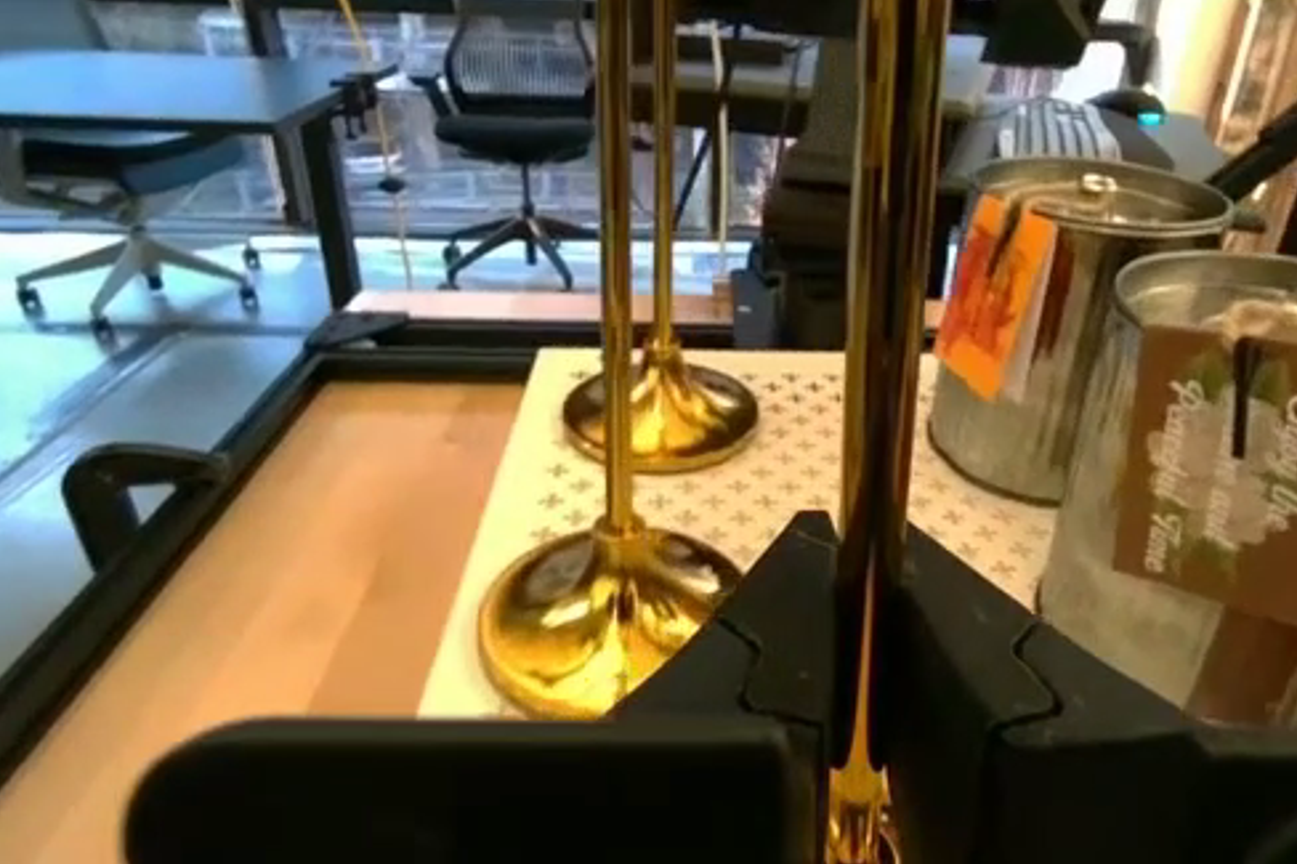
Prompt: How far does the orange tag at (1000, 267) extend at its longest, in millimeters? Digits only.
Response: 48

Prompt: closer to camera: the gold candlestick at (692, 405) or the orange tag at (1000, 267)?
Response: orange tag

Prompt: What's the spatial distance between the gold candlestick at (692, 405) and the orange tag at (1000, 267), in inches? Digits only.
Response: 4.4

